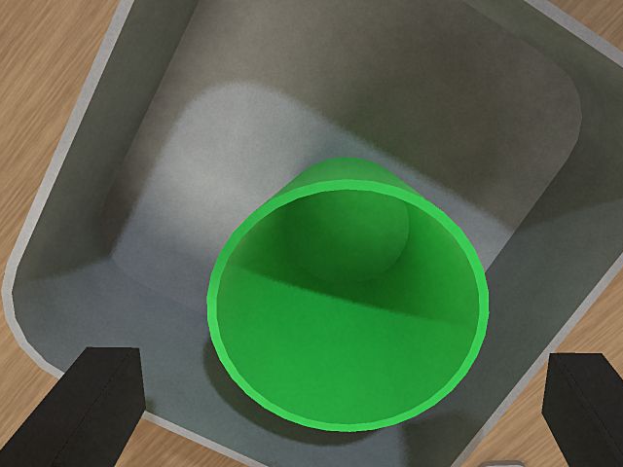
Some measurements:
[INFO] lens-to-pixel (561, 326) distance (inches): 8
[INFO] lens-to-bin near (296, 97) distance (inches): 10
[INFO] lens-to-cup near (348, 300) distance (inches): 10
[INFO] lens-to-pixel (196, 363) distance (inches): 10
[INFO] lens-to-pixel (110, 119) distance (inches): 8
[INFO] lens-to-pixel (92, 204) distance (inches): 10
